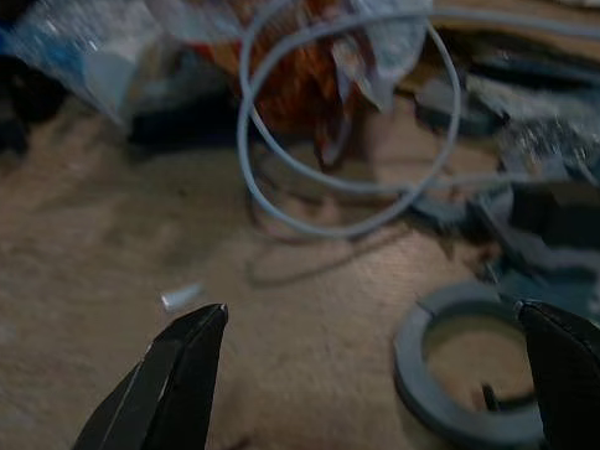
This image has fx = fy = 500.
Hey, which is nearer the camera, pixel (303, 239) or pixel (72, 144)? pixel (303, 239)
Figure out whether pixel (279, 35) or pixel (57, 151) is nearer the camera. pixel (279, 35)
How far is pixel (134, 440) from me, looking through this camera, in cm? 6.8
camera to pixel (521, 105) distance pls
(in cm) 23.6
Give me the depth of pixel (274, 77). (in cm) 22.9
